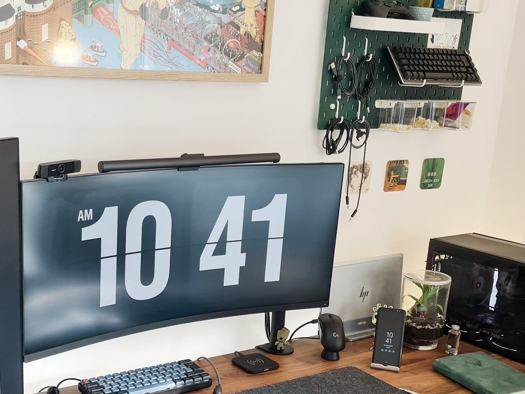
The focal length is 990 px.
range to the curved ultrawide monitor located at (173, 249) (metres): 2.15
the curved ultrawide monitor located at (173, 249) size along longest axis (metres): 0.69
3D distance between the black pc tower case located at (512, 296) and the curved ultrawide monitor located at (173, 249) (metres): 0.91
